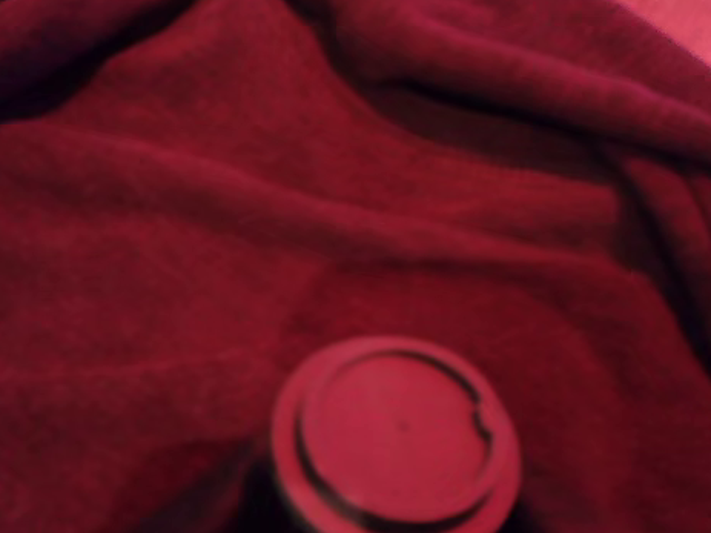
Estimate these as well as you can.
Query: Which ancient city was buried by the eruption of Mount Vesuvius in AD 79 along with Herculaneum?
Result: Pompeii was buried by that eruption.
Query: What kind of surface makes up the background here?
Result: Soft, creased red cloth
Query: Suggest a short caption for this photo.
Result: Round object against rumpled red fabric
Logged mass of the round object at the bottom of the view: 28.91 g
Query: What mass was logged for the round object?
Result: 28.91 g
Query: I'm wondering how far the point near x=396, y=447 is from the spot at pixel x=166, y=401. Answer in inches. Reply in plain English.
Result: As the crow flies, the spot at pixel x=166, y=401 to the point near x=396, y=447 is 2.3 inches.
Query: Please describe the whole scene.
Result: The photo is filled mostly with dark red, wrinkled fabric under a reddish light. Near the bottom is a round, flat-faced object with a raised rim and a dark circular groove. The image is rather blurry, and there are dark shadows in the folds and beside the object.
